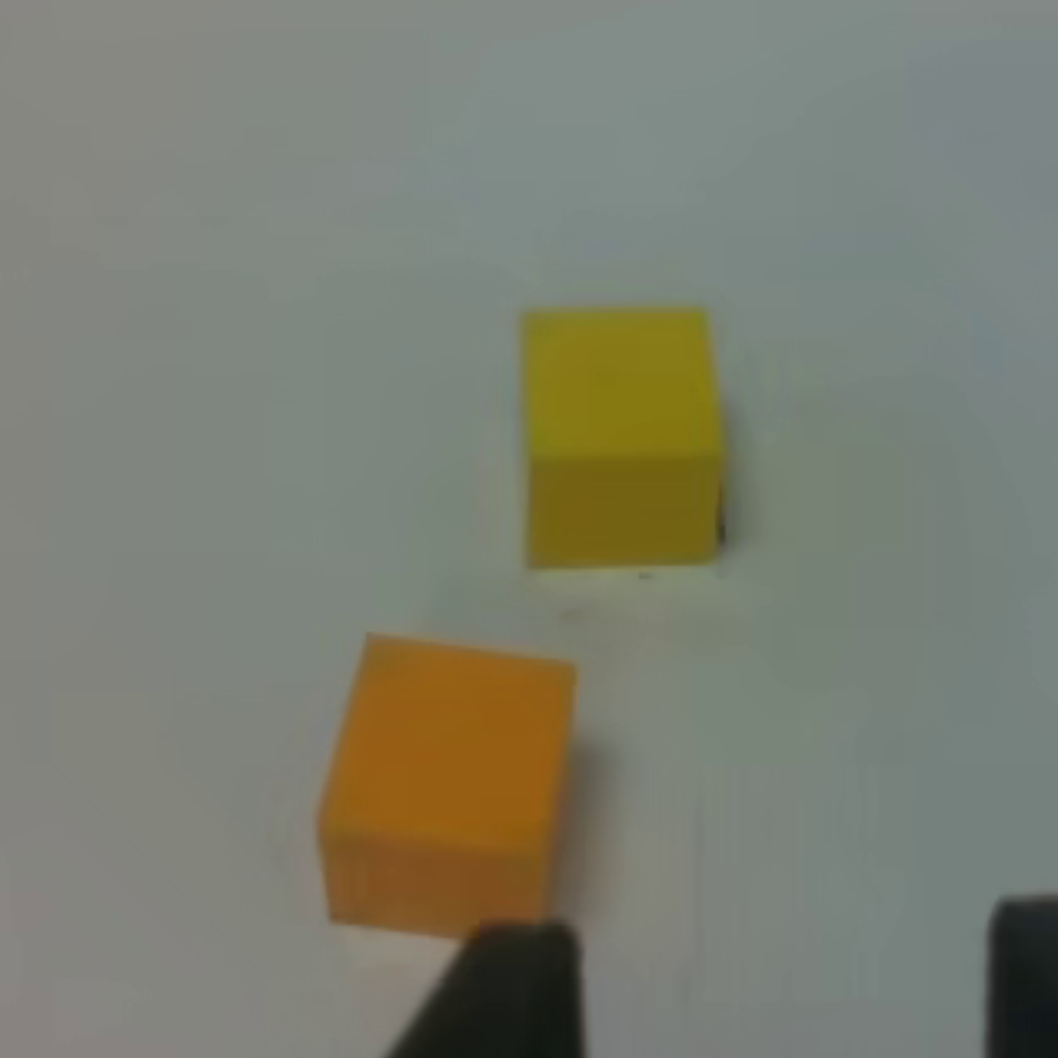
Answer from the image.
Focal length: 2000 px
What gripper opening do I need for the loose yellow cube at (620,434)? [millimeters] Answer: approximately 40 millimeters
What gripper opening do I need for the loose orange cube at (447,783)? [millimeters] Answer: approximately 42 millimeters
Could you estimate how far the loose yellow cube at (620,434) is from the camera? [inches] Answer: approximately 15.8 inches
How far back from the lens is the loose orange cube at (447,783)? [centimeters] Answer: approximately 35.3 centimeters
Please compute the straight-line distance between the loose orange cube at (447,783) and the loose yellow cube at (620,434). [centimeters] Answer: approximately 8.5 centimeters
